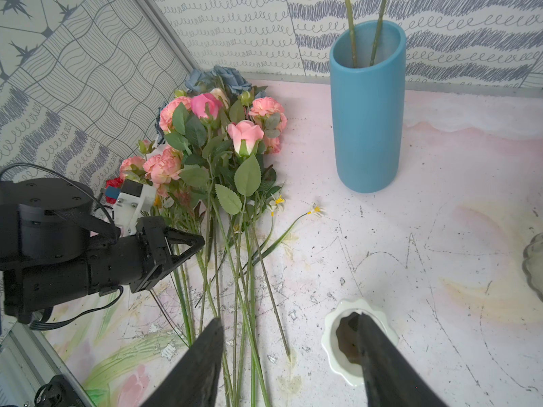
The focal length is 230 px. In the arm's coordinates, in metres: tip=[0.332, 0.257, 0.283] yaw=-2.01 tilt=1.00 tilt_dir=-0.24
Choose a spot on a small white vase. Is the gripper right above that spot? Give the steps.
Small white vase: at (332, 338)
Where the gripper would land: (322, 331)
Offset right in the picture ≈ 0.007 m
Offset up in the picture ≈ -0.005 m
Picture right, in the arm's axes = (cos(yaw), sin(yaw)) = (cos(-2.01), sin(-2.01)) = (-0.425, -0.905)
Picture up, in the arm's axes = (-sin(yaw), cos(yaw)) = (0.905, -0.425)
Move = offset right × picture right + offset up × picture up = 0.007 × (-0.425, -0.905) + (-0.005) × (0.905, -0.425) = (-0.007, -0.004) m
New position = tip + move = (0.332, 0.257) + (-0.007, -0.004) = (0.325, 0.253) m
Distance to move = √((-0.007)² + (-0.004)²) = 0.008 m
Lined up (within 0.02 m)? 0.008 < 0.02, so yes
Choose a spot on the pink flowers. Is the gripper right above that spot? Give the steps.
Pink flowers: at (245, 136)
Where the gripper would land: (322, 331)
Offset right in the picture ≈ -0.123 m
Offset up in the picture ≈ 0.269 m
Picture right, in the arm's axes = (cos(yaw), sin(yaw)) = (cos(-2.01), sin(-2.01)) = (-0.425, -0.905)
Picture up, in the arm's axes = (-sin(yaw), cos(yaw)) = (0.905, -0.425)
Move = offset right × picture right + offset up × picture up = -0.123 × (-0.425, -0.905) + 0.269 × (0.905, -0.425) = (0.296, -0.003) m
New position = tip + move = (0.332, 0.257) + (0.296, -0.003) = (0.628, 0.254) m
Distance to move = √(0.296² + (-0.003)²) = 0.296 m
Lined up (within 0.02 m)? 0.296 ≥ 0.02, so no
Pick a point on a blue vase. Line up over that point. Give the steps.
Blue vase: at (366, 105)
Where the gripper would land: (322, 331)
Offset right in the picture ≈ 0.059 m
Offset up in the picture ≈ 0.191 m
Picture right, in the arm's axes = (cos(yaw), sin(yaw)) = (cos(-2.01), sin(-2.01)) = (-0.425, -0.905)
Picture up, in the arm's axes = (-sin(yaw), cos(yaw)) = (0.905, -0.425)
Move = offset right × picture right + offset up × picture up = 0.059 × (-0.425, -0.905) + 0.191 × (0.905, -0.425) = (0.148, -0.135) m
New position = tip + move = (0.332, 0.257) + (0.148, -0.135) = (0.480, 0.122) m
Distance to move = √(0.148² + (-0.135)²) = 0.200 m
Lined up already (within 0.02 m)? 0.200 ≥ 0.02, so no
